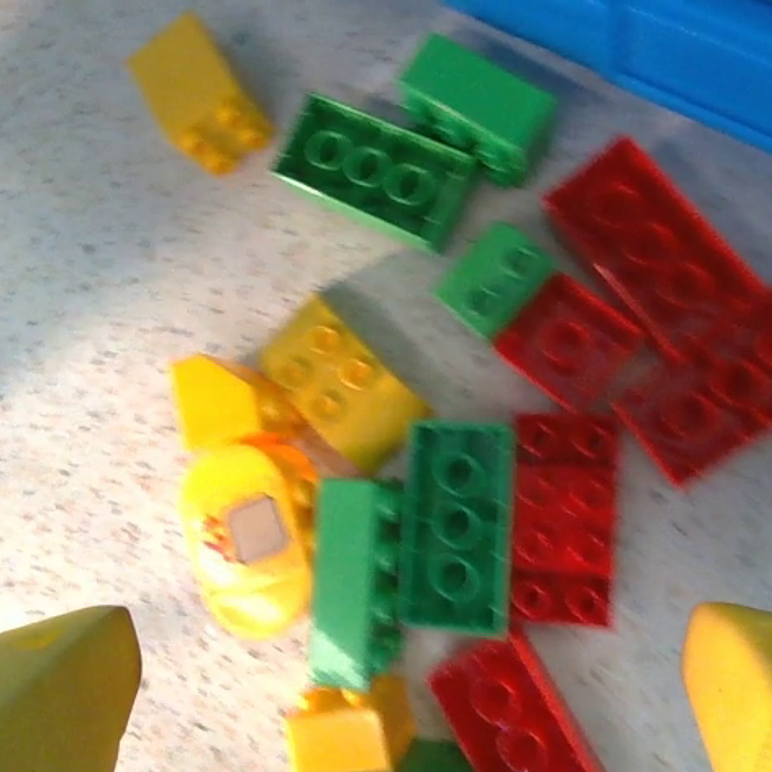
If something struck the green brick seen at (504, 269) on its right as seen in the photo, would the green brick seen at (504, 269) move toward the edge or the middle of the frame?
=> the middle
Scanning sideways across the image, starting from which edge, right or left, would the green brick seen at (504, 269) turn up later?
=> left
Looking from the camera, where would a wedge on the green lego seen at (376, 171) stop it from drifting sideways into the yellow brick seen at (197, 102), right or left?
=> left
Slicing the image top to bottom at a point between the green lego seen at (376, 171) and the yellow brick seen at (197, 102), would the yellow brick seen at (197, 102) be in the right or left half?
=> left
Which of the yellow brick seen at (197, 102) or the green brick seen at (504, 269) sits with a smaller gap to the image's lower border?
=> the green brick
